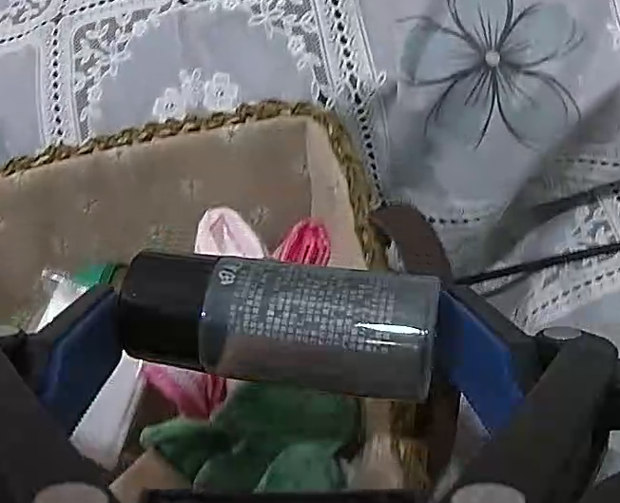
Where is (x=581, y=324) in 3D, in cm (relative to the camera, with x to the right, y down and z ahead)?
(10.4, 3.1, 26.2)

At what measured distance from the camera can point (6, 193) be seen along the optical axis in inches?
11.25

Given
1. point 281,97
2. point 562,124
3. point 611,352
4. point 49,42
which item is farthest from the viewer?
point 49,42

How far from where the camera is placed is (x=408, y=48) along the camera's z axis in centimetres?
25.7

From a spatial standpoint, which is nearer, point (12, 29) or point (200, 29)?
point (200, 29)

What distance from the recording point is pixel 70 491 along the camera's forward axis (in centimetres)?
6.7

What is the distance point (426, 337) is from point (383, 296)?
0.012 metres

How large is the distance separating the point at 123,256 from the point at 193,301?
17.6 cm

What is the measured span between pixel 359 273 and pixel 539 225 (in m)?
0.172

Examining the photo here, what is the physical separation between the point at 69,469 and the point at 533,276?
25.1 cm

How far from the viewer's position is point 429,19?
257 millimetres

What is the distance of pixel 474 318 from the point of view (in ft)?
0.431

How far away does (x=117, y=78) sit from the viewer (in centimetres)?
28.0

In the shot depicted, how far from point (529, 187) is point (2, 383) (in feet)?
0.734

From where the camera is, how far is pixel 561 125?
248 mm

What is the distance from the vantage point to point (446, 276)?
0.191 meters

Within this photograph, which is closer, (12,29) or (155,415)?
(155,415)

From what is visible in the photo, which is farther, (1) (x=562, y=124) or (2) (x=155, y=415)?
(2) (x=155, y=415)

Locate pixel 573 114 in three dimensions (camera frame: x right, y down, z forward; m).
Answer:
(0.097, -0.047, 0.245)

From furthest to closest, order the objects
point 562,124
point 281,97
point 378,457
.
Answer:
1. point 281,97
2. point 562,124
3. point 378,457

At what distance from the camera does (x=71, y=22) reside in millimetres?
289

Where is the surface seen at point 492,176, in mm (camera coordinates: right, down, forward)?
(69, -27, 265)

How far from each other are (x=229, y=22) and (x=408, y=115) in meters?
0.080
